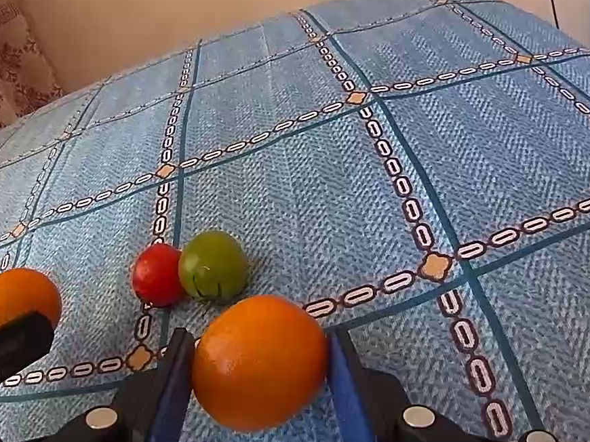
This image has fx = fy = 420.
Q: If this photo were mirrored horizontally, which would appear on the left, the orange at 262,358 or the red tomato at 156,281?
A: The orange.
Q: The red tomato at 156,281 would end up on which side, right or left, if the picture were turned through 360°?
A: Left.
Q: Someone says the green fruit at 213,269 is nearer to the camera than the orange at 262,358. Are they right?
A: No.
